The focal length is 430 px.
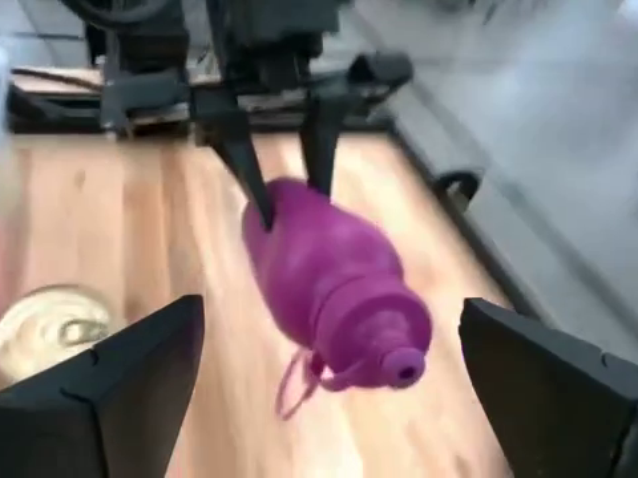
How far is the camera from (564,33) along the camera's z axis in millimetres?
4604

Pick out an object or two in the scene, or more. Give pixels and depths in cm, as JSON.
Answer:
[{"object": "bottle", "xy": [330, 287], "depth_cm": 19.3}]

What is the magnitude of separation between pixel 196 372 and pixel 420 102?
3061 mm

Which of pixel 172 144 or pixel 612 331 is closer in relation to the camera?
pixel 172 144

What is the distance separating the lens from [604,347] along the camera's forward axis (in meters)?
1.718

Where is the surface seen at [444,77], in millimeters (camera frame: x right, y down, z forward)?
(952, -1231, 3355)

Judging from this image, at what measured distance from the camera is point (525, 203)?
2.335m

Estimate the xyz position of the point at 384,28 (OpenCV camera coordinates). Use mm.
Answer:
(576, -1863, 3859)

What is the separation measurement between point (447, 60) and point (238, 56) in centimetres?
380.0

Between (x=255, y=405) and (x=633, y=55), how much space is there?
5649 millimetres

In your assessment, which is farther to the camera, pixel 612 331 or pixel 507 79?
pixel 507 79

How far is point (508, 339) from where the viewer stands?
0.286 ft

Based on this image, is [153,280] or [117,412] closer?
[117,412]

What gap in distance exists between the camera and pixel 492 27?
14.530ft

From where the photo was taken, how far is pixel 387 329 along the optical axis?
0.559 ft

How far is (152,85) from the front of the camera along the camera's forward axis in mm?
229

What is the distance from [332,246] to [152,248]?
299 millimetres

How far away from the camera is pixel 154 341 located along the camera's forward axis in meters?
0.076
